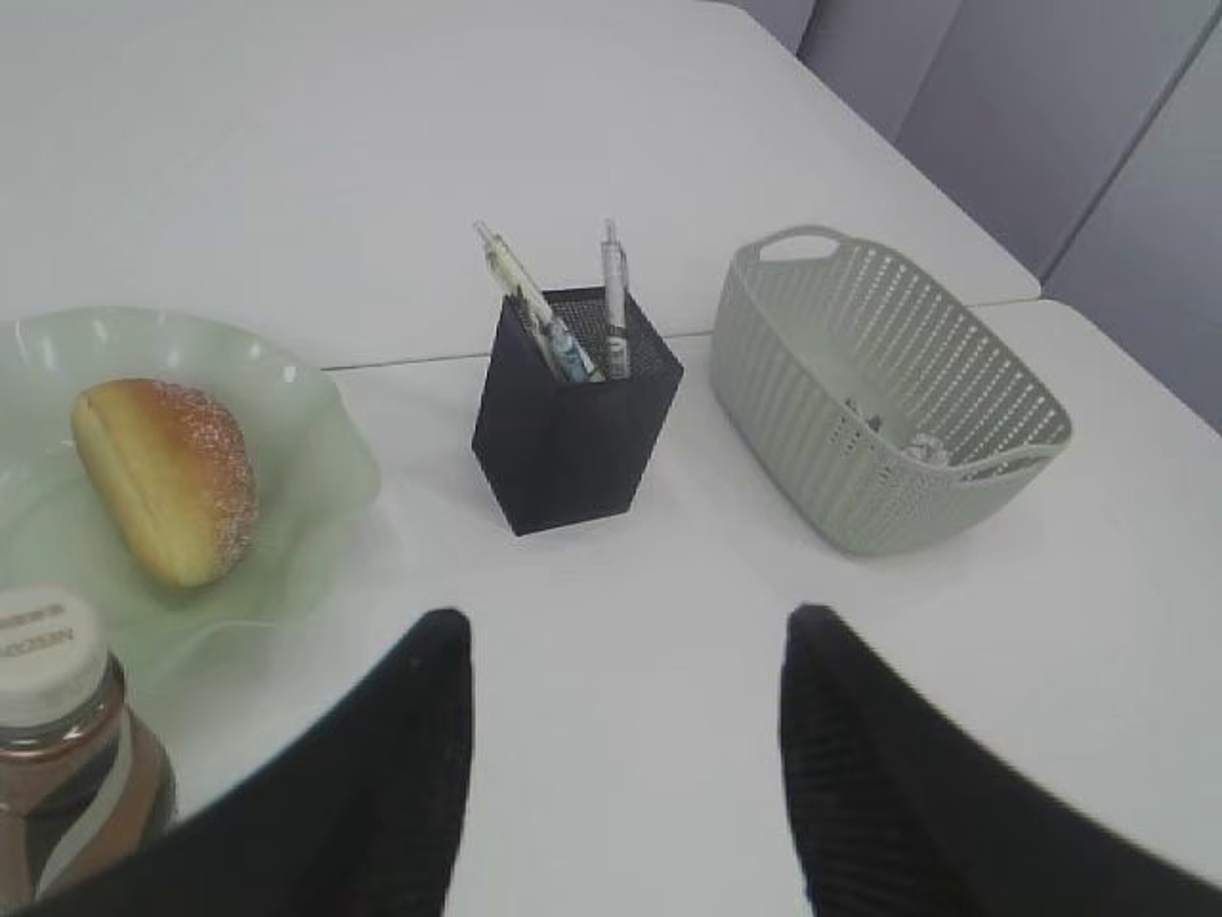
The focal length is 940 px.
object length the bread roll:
4.0 inches
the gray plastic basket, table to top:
3.8 inches
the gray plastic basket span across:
8.6 inches
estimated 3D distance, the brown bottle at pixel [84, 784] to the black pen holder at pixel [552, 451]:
9.8 inches
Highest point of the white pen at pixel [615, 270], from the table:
5.2 inches
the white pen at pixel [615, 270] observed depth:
19.2 inches
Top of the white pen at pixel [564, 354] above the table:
5.2 inches
